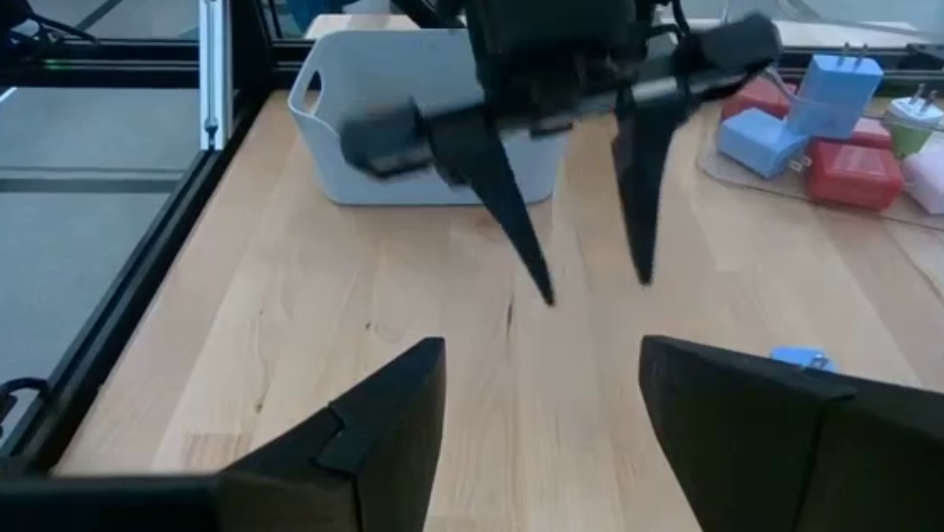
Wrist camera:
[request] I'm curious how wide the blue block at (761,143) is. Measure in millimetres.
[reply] About 60 millimetres across.
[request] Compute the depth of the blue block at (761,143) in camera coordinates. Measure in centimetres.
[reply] Close to 43.5 centimetres.
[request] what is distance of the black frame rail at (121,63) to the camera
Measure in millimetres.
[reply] The camera is 546 millimetres from the black frame rail at (121,63).
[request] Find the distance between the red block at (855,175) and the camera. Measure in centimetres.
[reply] Close to 40.8 centimetres.
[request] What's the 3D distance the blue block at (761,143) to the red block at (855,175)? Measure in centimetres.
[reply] About 7.1 centimetres, straight-line.
